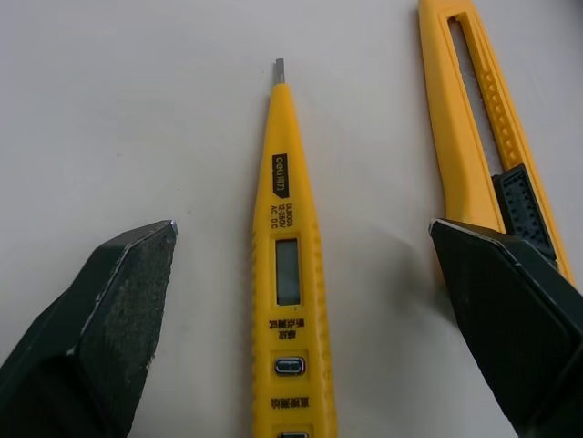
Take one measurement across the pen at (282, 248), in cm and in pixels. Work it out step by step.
Physical size ~ 1.8 cm
Opposite edges: (254, 249), (321, 248)
Apparent size = sqrt((321 - 254)**2 + (249 - 248)**2) = 67 px
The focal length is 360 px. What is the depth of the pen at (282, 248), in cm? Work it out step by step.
Depth = focal length * physical size / apparent size = 360 * 1.8 / 67 = 9.7 cm
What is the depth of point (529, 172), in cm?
11.2
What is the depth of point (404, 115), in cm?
12.5
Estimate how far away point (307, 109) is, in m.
0.122
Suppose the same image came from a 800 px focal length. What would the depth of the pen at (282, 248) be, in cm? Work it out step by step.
Depth = focal length * physical size / apparent size = 800 * 1.8 / 67 = 21.5 cm
